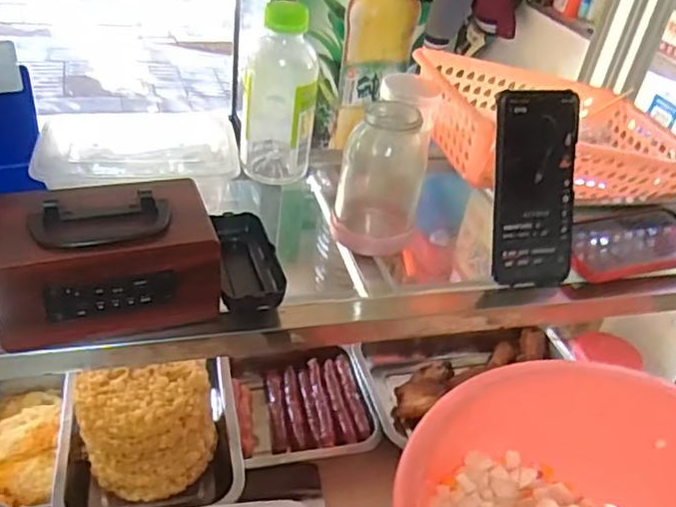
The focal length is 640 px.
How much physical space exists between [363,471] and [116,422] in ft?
1.007

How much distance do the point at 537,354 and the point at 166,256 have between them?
692 mm

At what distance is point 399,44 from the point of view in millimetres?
1965

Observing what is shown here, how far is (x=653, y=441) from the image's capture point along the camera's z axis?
70.2cm

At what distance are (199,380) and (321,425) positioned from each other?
21.0 cm

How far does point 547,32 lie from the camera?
1867mm

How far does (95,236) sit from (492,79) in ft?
1.590

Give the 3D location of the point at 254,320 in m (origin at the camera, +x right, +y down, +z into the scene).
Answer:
(-0.066, 0.053, 0.500)

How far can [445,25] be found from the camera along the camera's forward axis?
187.6 cm

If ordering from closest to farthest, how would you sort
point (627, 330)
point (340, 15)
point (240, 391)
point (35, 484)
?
1. point (35, 484)
2. point (240, 391)
3. point (627, 330)
4. point (340, 15)

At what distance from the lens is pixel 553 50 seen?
6.133 ft

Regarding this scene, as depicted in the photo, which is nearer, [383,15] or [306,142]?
[306,142]

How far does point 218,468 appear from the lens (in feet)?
2.330

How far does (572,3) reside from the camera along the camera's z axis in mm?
1706

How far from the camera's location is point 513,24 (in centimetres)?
185.3

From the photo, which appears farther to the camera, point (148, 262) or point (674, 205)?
point (674, 205)

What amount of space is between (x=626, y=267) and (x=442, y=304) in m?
0.219

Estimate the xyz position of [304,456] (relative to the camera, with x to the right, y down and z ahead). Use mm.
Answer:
(-42, 249, 784)

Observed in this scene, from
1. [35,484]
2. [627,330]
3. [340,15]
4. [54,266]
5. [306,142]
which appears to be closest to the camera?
[54,266]

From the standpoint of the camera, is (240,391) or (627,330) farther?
(627,330)

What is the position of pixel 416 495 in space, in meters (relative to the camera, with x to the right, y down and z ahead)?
(0.065, 0.200, 0.533)

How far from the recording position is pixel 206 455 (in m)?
0.697

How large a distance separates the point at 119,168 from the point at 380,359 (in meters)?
0.504
